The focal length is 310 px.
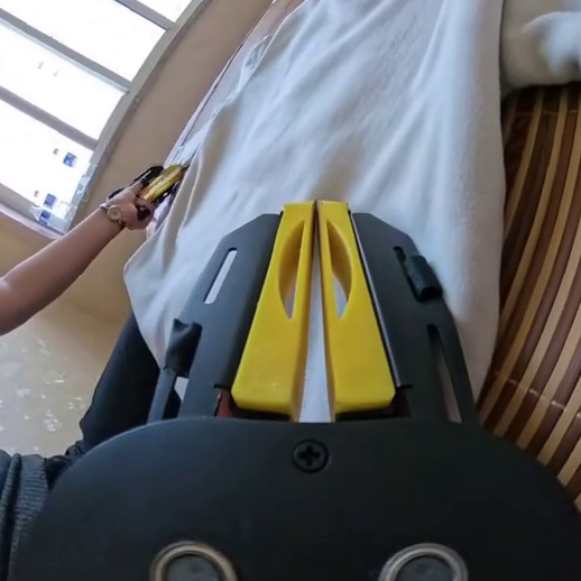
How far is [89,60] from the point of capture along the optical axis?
1.308m

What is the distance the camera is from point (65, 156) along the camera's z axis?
1.458 metres

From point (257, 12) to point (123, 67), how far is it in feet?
2.972

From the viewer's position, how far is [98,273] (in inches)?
67.03

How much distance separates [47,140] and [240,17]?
1.390 metres

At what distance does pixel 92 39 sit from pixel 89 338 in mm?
1768

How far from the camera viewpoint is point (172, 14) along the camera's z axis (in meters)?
1.405

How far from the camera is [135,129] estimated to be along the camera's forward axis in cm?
147.4

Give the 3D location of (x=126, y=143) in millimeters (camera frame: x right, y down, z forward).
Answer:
(-943, -774, 1489)

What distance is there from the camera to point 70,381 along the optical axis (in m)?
1.173

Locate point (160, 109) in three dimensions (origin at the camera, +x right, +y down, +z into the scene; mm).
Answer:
(-752, -971, 1472)

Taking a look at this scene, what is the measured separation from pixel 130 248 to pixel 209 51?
1258 millimetres

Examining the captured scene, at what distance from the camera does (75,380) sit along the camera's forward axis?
1201 millimetres

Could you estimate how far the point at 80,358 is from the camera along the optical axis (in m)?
1.366

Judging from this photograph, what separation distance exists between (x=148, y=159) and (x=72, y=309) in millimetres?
1018

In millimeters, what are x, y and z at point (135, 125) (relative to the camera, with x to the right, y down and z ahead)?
(-894, -873, 1464)

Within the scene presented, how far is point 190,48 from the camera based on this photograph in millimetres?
1377
